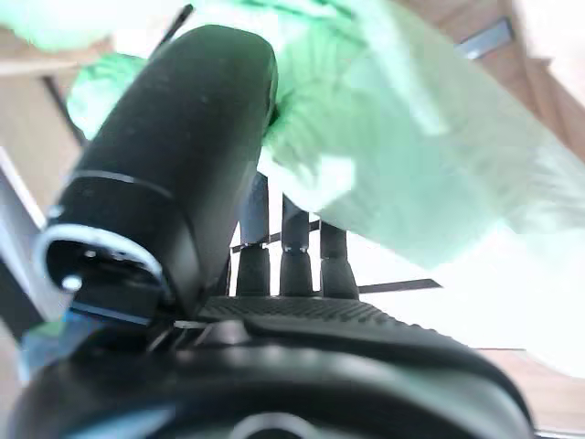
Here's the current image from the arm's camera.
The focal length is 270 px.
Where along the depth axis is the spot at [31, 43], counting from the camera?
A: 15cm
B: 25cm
B

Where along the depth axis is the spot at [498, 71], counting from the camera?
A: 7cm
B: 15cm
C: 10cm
B

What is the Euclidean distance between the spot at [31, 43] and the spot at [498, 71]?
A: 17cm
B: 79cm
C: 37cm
C

